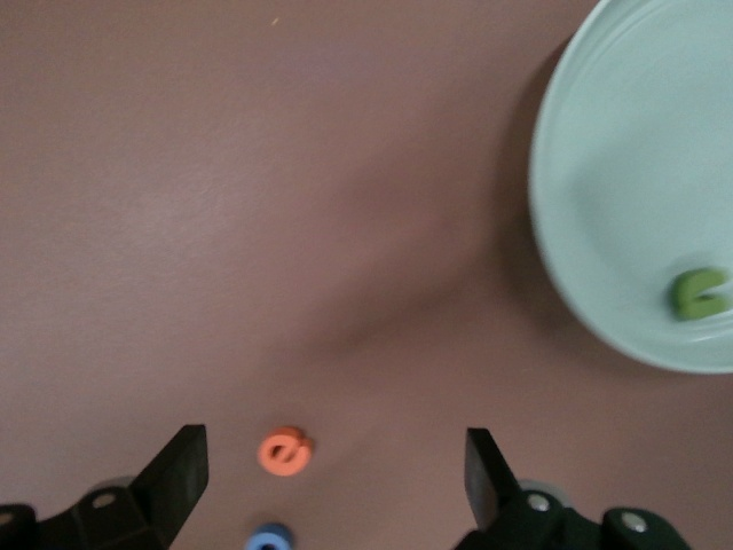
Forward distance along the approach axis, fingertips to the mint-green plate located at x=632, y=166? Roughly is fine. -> 6 cm
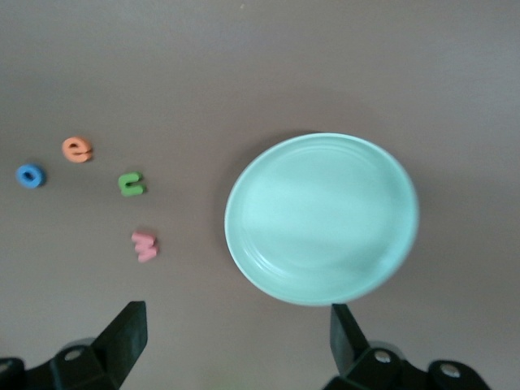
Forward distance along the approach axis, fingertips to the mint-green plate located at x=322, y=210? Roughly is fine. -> 18 cm
